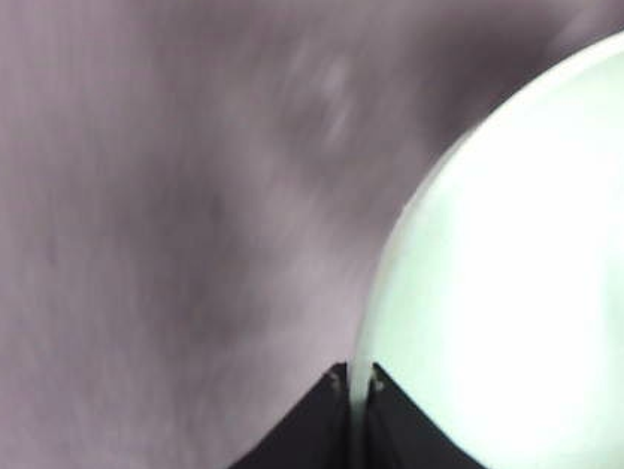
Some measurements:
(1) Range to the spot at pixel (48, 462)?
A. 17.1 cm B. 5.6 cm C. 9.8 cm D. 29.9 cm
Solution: D
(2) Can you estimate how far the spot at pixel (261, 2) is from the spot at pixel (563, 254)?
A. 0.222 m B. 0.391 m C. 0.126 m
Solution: A
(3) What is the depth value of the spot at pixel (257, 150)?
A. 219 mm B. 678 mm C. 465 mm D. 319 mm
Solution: D
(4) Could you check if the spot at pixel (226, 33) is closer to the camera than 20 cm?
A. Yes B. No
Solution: B
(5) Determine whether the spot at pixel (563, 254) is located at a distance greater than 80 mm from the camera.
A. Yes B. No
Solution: A
